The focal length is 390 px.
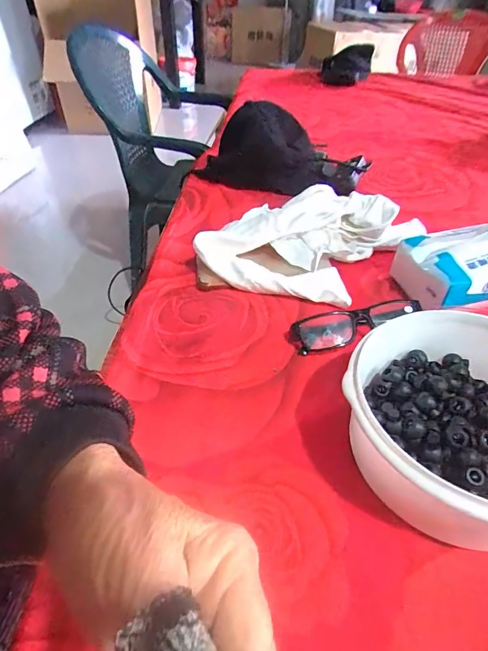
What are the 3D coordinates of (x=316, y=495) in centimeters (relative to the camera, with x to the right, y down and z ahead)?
(5.2, 12.2, 28.0)

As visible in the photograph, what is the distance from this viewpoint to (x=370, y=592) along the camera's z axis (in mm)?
234

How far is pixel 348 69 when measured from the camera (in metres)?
1.28

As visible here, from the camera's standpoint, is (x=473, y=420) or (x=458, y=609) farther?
(x=473, y=420)

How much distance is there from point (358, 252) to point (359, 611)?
1.265 ft

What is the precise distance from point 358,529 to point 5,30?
2.88 m

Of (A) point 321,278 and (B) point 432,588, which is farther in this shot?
(A) point 321,278

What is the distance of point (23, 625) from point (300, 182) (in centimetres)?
64.7

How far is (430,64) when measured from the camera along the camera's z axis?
209.6 cm

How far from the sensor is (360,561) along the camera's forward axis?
0.25m

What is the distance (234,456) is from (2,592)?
162 mm

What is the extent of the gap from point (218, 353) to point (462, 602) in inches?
10.10

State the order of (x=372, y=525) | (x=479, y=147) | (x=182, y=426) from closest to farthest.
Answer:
(x=372, y=525)
(x=182, y=426)
(x=479, y=147)

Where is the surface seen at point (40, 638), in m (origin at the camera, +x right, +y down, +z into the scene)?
(-0.112, 0.173, 0.216)

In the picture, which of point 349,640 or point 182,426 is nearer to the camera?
point 349,640

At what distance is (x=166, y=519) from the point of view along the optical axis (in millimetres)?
157

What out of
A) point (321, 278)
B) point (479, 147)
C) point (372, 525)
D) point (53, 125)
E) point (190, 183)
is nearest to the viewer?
point (372, 525)

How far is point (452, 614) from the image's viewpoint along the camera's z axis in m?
0.23

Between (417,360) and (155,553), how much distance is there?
26.4 centimetres

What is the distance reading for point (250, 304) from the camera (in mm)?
442

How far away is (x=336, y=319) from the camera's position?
1.352 feet

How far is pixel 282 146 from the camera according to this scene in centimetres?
63.9

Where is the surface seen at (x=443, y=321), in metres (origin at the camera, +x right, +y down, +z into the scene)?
(0.161, -0.003, 0.316)
